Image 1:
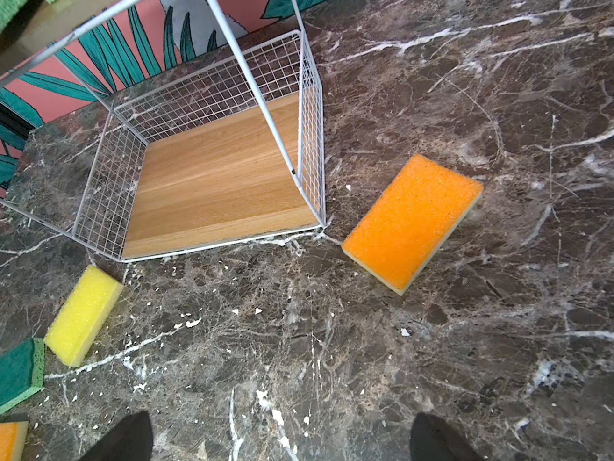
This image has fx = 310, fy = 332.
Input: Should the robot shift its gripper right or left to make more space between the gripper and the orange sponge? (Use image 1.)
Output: left
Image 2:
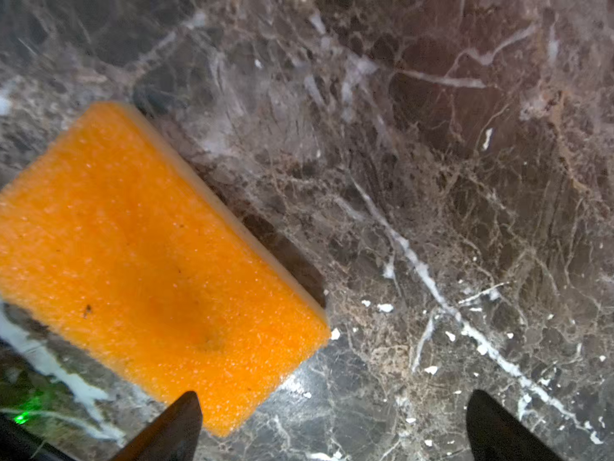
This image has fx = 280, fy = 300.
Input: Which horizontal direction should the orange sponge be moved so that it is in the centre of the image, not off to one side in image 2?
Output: right
